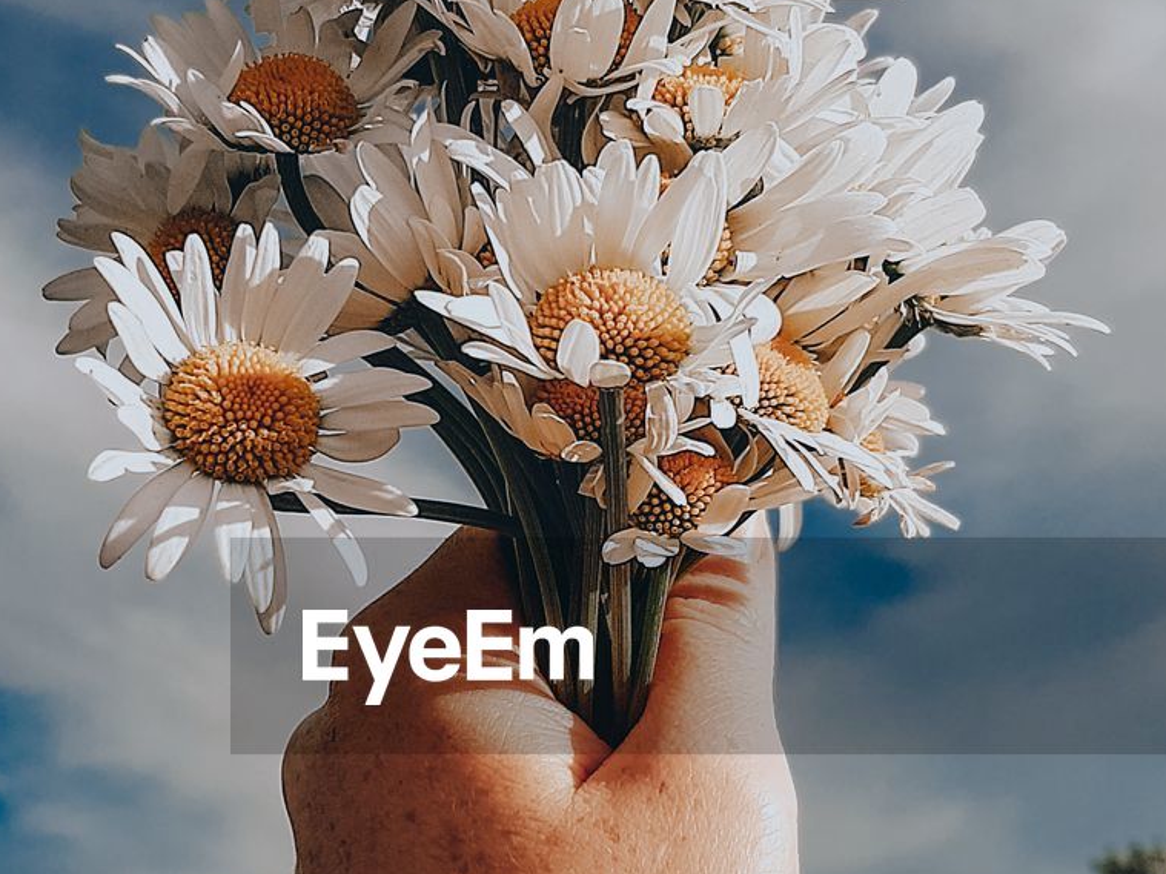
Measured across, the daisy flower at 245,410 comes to 6.3 cm.
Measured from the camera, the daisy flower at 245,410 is 35.2 cm away.
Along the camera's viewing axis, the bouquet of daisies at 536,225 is 34.9 cm out.
